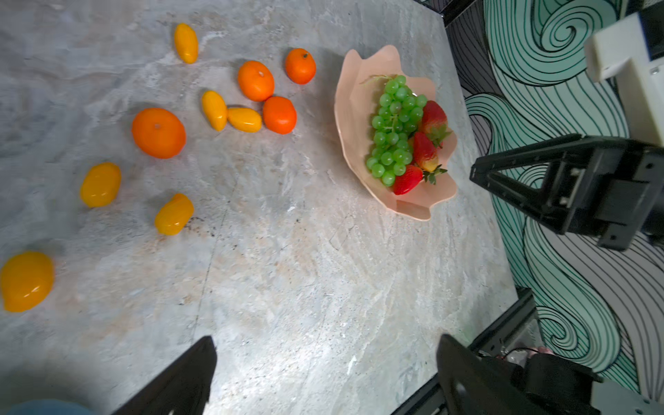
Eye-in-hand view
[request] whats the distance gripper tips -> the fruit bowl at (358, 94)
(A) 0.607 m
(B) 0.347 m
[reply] B
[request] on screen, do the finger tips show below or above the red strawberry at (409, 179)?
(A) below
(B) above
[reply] A
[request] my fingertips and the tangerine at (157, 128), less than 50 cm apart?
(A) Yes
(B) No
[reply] A
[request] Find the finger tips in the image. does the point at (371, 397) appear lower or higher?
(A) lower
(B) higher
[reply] A
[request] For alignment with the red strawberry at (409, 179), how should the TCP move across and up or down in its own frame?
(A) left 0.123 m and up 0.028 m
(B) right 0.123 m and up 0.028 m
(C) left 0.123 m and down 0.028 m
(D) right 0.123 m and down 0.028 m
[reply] D
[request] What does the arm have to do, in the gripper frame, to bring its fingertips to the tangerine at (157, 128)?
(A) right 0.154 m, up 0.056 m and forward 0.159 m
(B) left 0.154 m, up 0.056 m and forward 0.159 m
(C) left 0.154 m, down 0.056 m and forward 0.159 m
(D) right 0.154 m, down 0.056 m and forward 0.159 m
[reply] B
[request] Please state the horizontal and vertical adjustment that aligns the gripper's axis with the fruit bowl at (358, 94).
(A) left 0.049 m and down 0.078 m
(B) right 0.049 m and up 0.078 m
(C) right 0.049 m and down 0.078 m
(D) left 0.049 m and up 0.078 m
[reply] B
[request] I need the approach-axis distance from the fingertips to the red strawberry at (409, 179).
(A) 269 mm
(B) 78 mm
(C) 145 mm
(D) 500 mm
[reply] A
